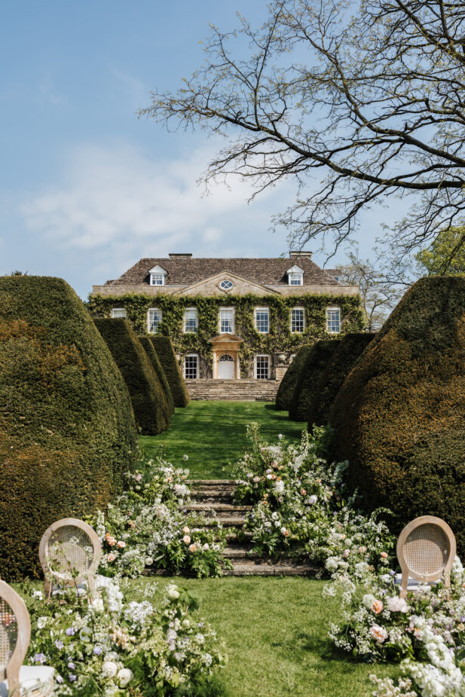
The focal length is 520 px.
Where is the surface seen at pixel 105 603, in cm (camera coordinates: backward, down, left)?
(-381, 189, 95)

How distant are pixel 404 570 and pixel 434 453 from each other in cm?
235

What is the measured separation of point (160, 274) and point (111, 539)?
36100 millimetres

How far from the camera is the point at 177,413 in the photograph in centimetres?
1922

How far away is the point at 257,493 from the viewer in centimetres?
831

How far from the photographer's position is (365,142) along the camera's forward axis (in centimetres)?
1237

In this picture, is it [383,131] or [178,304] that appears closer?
[383,131]

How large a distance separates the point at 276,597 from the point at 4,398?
4359 millimetres

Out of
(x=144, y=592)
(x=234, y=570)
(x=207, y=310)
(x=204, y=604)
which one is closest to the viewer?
(x=144, y=592)

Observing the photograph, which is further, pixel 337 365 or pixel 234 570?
pixel 337 365

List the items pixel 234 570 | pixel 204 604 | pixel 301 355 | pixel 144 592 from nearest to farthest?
pixel 144 592 < pixel 204 604 < pixel 234 570 < pixel 301 355

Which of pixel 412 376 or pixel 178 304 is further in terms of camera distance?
pixel 178 304

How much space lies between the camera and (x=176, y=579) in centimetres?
642

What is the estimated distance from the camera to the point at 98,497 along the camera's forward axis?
6.78m

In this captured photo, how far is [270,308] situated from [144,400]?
2538 cm

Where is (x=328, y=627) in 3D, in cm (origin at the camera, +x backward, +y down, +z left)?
(-500, 272, -93)

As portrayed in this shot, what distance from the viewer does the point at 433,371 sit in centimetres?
752

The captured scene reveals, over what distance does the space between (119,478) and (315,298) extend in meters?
32.1

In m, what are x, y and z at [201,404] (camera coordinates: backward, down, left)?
(-23.31, 2.52, 1.39)

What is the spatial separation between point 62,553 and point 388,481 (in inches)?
163

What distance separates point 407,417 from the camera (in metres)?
7.10

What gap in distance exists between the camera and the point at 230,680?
4.00 meters

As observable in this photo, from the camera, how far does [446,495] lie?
20.1 ft
